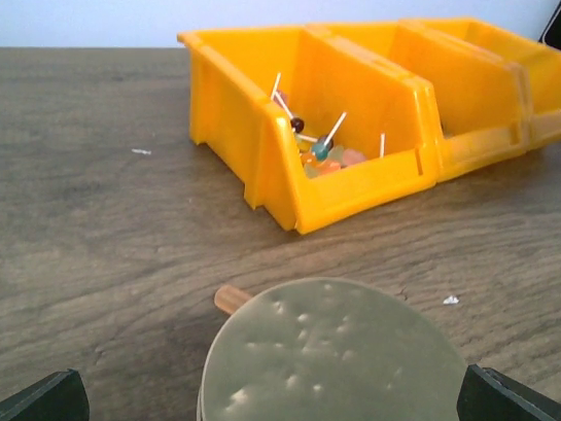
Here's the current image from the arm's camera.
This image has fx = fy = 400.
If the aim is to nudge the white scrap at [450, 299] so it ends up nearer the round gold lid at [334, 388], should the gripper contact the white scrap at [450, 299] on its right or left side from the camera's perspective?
right
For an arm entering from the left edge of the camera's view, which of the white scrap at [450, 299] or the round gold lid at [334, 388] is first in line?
the round gold lid
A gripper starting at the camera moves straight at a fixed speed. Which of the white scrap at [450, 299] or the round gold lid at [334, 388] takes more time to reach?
the white scrap
